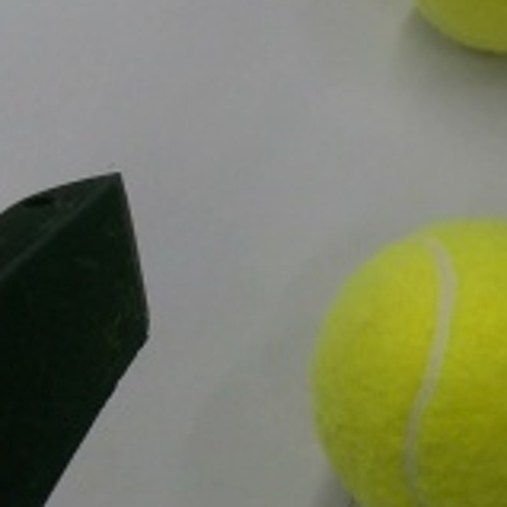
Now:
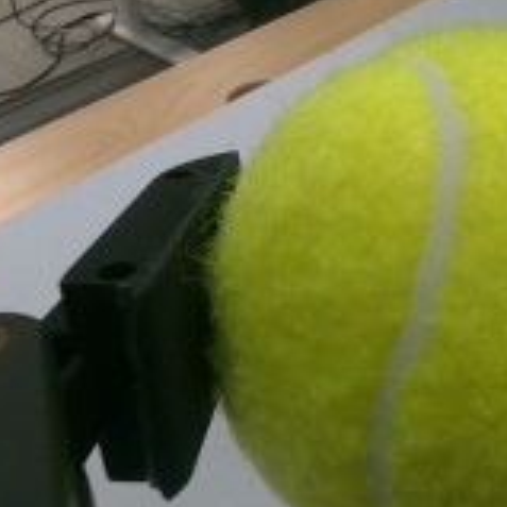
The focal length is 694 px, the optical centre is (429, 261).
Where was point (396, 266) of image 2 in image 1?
moved
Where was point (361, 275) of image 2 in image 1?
moved
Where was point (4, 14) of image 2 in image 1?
out of view
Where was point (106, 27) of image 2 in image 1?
out of view
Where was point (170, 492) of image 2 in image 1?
on the gripper
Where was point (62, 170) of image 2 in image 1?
out of view
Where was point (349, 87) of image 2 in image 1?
moved
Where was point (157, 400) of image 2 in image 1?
on the gripper
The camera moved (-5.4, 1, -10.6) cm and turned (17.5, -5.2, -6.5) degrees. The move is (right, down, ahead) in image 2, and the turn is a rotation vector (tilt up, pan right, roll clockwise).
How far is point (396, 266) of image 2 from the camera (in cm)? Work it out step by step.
In image 1: it moved, so can't triangulate
Depth by eye ~ 6.9 cm
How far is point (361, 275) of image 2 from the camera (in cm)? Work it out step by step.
In image 1: it moved, so can't triangulate
Depth by eye ~ 7.0 cm
